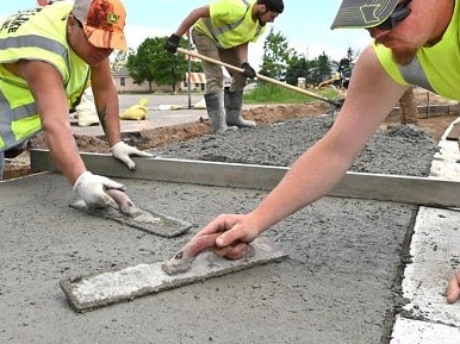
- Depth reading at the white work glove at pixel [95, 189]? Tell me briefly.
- 1.73 m.
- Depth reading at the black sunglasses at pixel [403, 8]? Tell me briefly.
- 1.12 m.
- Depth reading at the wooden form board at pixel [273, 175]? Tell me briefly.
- 2.04 m.
